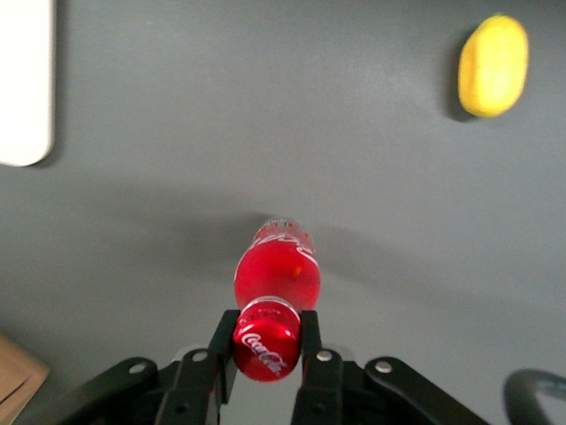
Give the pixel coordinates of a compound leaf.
not in frame
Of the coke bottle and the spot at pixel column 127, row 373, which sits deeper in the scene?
the coke bottle
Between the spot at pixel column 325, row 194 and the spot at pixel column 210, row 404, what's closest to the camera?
the spot at pixel column 210, row 404
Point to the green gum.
not in this picture
